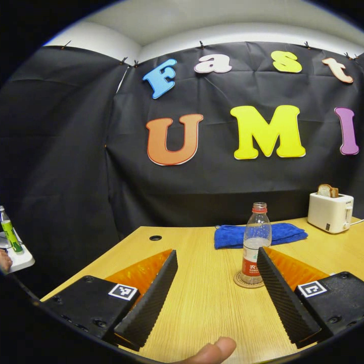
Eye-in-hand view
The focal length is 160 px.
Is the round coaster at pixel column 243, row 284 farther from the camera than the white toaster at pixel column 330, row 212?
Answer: no
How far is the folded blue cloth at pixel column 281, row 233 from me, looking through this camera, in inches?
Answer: Estimated at 17 inches.
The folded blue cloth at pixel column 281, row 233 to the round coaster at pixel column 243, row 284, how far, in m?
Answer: That's roughly 0.29 meters.
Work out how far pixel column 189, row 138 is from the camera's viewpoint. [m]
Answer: 0.71 meters.
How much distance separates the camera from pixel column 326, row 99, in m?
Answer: Approximately 0.49 meters.
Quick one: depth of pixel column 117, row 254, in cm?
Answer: It's 45 centimeters away.
